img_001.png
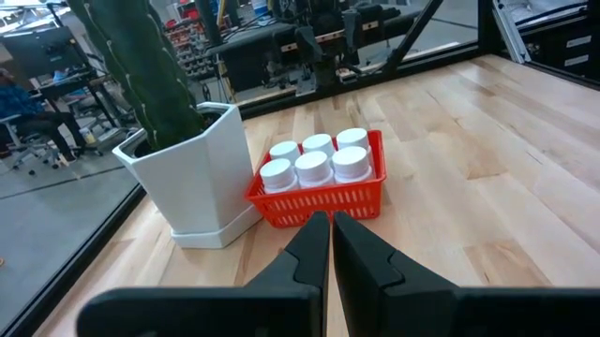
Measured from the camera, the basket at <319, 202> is 346 mm away.
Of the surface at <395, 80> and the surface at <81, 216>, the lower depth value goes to the surface at <395, 80>.
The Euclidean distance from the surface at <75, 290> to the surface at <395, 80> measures 732 mm.
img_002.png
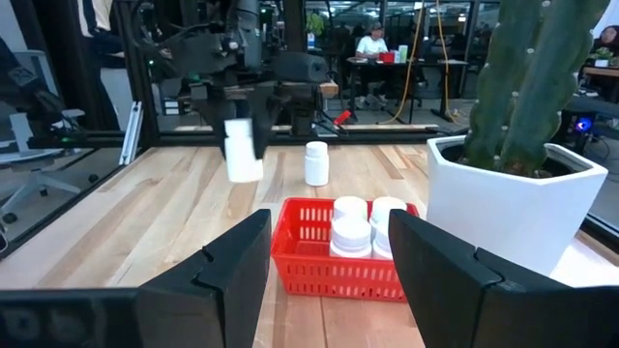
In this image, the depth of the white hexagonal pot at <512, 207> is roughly 248 mm.
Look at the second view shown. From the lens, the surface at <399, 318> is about 285 mm away.
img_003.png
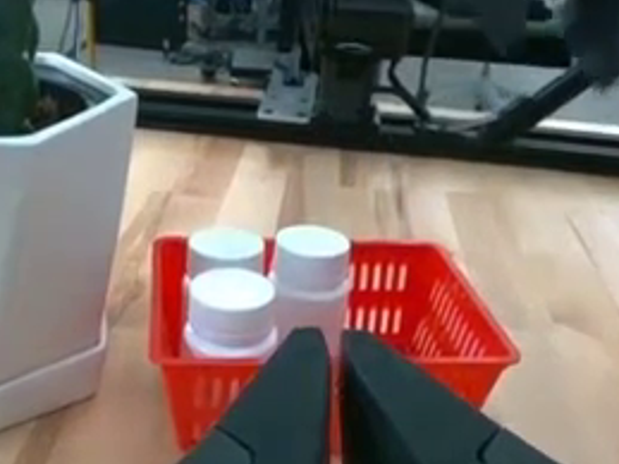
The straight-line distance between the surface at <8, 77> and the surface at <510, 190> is 502 mm.
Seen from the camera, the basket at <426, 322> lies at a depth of 418 mm.
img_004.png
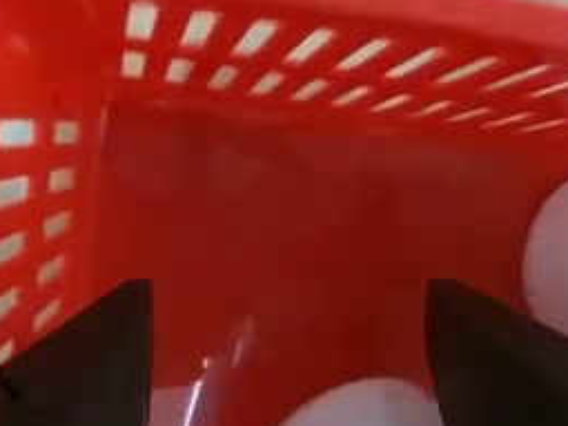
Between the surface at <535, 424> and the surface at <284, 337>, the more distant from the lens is the surface at <284, 337>.
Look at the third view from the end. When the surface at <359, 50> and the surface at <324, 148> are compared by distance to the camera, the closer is the surface at <324, 148>.
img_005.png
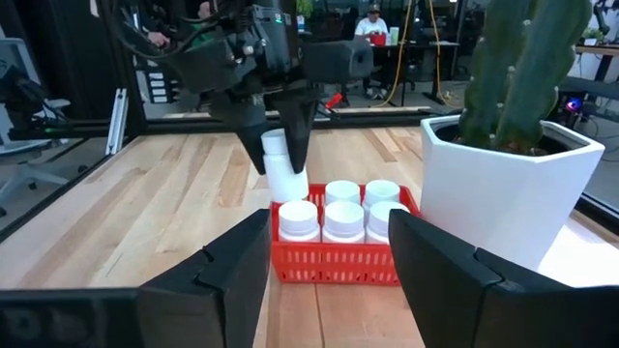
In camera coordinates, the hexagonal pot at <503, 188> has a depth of 245 mm.
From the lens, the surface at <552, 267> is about 317 mm away.
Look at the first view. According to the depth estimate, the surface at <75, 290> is 389 mm from the camera.
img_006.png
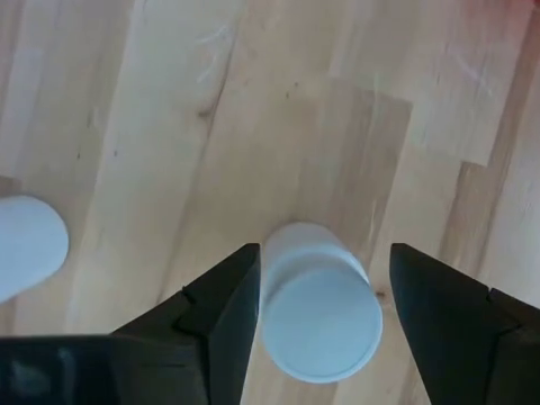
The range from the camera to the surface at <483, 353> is 63 mm.
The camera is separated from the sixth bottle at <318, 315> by 95 mm.
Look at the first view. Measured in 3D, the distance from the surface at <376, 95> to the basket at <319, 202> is 431 mm.
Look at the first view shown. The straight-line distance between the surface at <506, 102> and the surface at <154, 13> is 523 mm.
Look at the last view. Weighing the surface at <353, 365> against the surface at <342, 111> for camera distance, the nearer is the surface at <353, 365>.
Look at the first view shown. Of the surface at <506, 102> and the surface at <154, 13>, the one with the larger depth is the surface at <506, 102>.
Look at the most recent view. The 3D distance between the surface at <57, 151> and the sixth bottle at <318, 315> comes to 143 mm.
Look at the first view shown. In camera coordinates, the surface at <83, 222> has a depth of 2392 mm.
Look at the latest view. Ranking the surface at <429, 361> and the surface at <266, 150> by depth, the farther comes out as the surface at <266, 150>.
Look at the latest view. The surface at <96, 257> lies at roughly 178 mm from the camera.
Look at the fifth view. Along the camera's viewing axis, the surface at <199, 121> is 747 mm out.
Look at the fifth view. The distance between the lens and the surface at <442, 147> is 258 mm.
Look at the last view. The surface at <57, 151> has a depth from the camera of 173 mm.
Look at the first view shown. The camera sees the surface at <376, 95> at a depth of 691 mm.
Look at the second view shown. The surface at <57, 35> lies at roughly 2806 mm from the camera.
